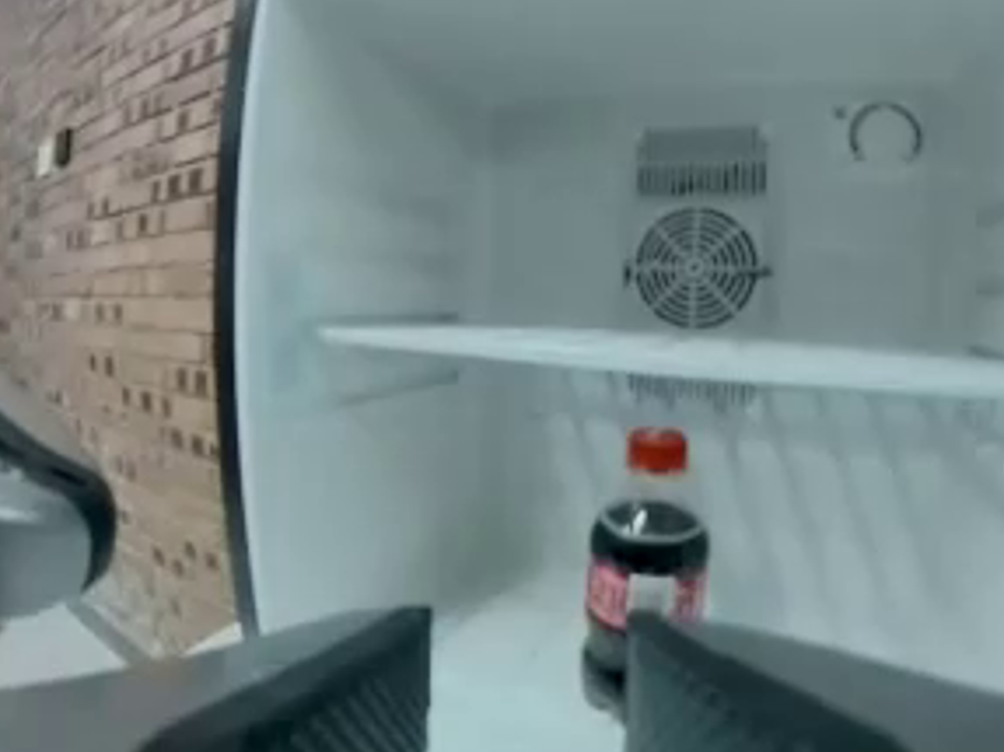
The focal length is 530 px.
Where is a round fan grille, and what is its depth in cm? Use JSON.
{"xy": [697, 271], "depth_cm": 33.4}
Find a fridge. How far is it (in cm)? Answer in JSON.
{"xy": [820, 120], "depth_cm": 29.7}
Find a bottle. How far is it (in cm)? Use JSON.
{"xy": [648, 543], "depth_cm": 23.4}
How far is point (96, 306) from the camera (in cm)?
105.1
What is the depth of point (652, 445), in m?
0.242
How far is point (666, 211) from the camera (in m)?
0.347
